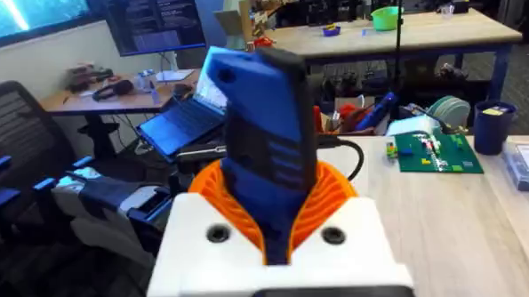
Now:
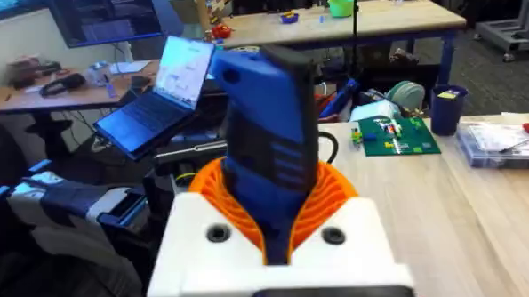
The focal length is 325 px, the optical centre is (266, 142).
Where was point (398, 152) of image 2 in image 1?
[436, 169]
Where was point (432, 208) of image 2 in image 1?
[470, 231]
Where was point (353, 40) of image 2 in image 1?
[396, 53]
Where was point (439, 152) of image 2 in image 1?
[482, 172]
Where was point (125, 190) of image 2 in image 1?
[155, 189]
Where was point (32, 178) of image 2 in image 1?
[74, 172]
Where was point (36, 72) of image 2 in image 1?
[90, 78]
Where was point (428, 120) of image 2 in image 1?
[471, 138]
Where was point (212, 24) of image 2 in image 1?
[255, 36]
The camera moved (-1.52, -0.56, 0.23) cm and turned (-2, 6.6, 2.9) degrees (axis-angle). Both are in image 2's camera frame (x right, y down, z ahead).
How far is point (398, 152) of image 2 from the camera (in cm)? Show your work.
In image 1: (436, 169)
Lens distortion: small
Corrected for the turn = (436, 169) rotated by (2, -6.6, -2.9) degrees = (391, 149)
Shift in x = 391 − 398 = -7 px, too small to triangulate
Estimated depth ≈ 73.5 cm
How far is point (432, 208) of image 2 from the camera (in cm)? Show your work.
In image 1: (470, 231)
Lens distortion: small
Corrected for the turn = (470, 231) rotated by (2, -6.6, -2.9) degrees = (423, 205)
Shift in x = 423 − 432 = -9 px, too small to triangulate
Estimated depth ≈ 58.2 cm
